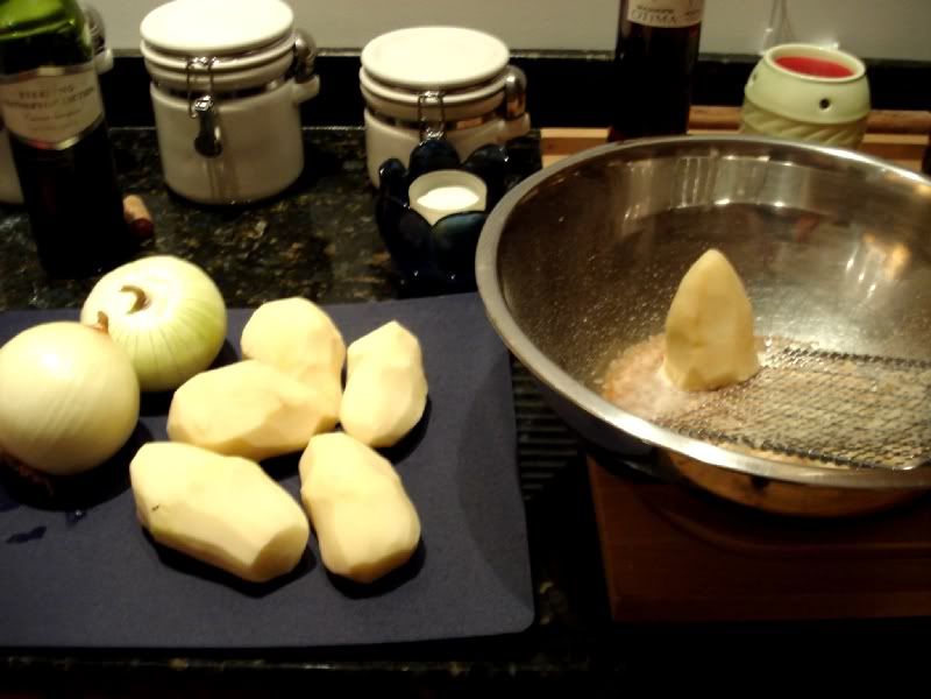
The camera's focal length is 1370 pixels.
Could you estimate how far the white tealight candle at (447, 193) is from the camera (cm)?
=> 95.7 centimetres
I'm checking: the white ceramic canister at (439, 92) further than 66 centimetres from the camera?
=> Yes
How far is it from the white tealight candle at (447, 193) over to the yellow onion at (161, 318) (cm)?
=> 23.0 centimetres
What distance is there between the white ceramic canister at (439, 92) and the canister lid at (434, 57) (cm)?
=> 4.8 centimetres
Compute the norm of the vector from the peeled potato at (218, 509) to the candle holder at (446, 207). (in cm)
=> 30.2 centimetres
